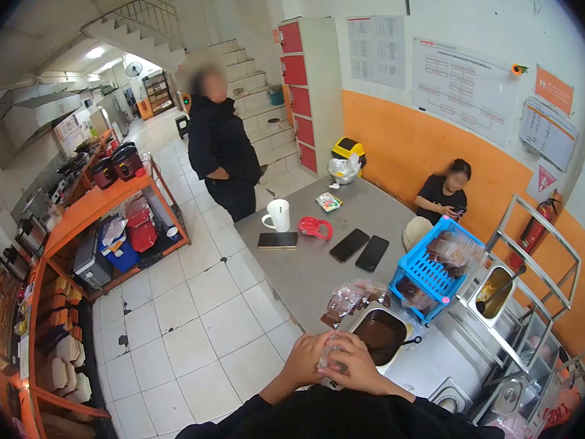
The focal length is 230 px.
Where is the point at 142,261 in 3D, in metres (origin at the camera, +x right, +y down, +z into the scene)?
(-1.445, 0.409, 1.794)

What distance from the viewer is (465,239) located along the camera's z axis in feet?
1.984

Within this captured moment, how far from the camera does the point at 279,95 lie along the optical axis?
2744 mm

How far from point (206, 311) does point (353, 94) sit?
7.598 feet

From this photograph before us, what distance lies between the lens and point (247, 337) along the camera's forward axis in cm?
135.3

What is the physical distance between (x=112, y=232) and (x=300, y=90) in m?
2.185

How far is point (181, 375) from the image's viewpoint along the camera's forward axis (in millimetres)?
1130

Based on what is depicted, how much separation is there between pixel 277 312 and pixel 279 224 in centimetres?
82.1

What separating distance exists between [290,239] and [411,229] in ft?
1.737

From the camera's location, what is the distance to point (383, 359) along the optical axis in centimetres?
46.4

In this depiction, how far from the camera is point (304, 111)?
6.703 feet

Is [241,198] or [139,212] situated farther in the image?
[139,212]

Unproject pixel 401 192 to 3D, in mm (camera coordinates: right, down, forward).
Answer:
(1041, -256, 1956)

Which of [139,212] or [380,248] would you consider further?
[139,212]

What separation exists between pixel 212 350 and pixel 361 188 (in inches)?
55.86

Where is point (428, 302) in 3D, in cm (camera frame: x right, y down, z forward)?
(44.6, 27.0, 60.2)

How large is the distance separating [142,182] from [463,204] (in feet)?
8.337

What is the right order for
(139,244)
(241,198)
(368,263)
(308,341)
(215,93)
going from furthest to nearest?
(139,244) > (241,198) > (215,93) > (368,263) > (308,341)

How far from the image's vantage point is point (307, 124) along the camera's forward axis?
7.134 ft

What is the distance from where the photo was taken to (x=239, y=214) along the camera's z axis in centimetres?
153.9

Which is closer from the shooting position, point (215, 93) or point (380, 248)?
point (380, 248)

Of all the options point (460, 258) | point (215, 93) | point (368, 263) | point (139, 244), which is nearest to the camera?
point (460, 258)

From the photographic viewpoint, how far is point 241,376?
113.9 cm
